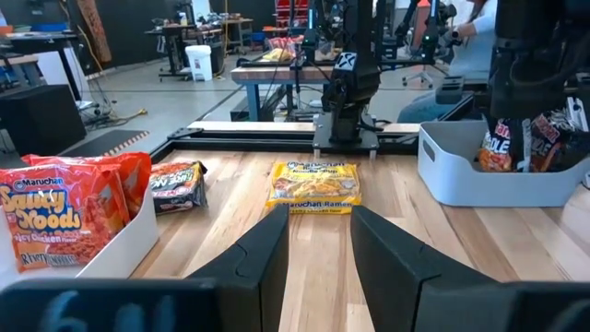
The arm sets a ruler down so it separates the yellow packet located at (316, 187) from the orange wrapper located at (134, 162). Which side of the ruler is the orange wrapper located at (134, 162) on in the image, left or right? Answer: left
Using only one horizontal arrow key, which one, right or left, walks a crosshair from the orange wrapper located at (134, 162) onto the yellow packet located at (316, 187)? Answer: right
